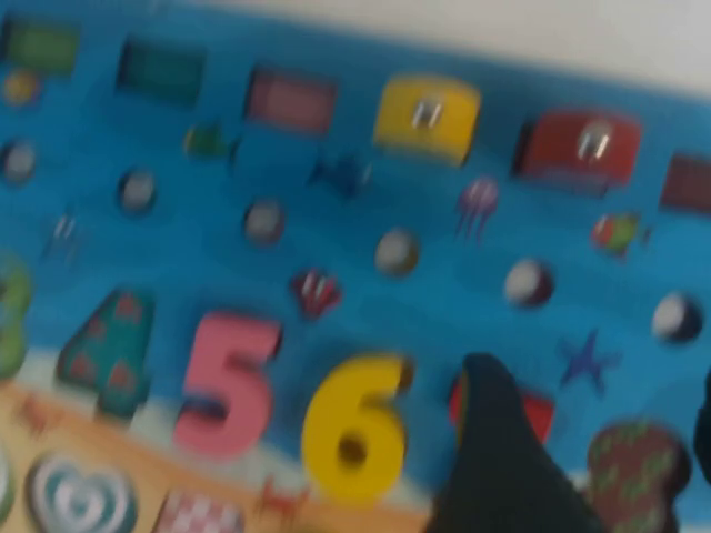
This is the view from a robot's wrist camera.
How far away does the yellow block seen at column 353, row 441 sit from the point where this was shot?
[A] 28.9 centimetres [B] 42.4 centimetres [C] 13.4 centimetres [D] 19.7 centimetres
[D] 19.7 centimetres
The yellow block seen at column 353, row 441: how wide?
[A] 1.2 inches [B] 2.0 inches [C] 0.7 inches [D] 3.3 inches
[A] 1.2 inches
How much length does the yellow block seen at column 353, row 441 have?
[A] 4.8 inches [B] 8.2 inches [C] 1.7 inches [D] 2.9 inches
[C] 1.7 inches
